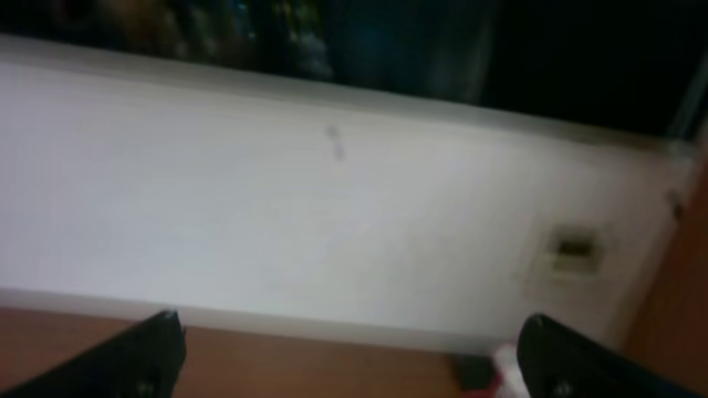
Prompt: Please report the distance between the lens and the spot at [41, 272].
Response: 574 millimetres

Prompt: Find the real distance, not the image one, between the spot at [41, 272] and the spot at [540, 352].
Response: 737 millimetres

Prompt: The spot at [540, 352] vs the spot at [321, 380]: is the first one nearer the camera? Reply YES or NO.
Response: YES

